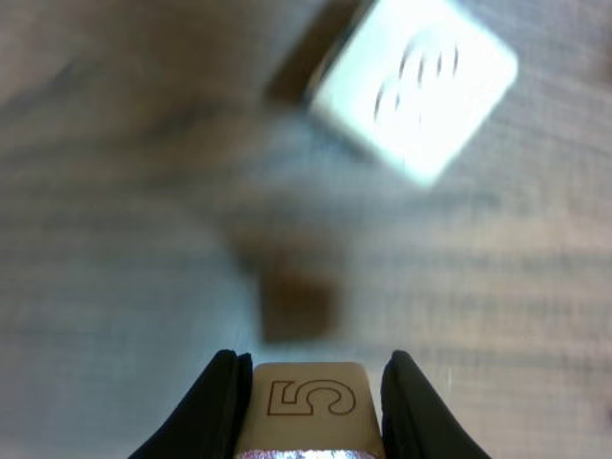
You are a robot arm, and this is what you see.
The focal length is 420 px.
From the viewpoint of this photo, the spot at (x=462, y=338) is 5.3 inches away.
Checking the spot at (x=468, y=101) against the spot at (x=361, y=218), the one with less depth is the spot at (x=468, y=101).
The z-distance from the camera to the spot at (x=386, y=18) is 2.9 inches.
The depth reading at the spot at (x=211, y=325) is 4.9 inches.
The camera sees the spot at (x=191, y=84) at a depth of 4.0 inches.
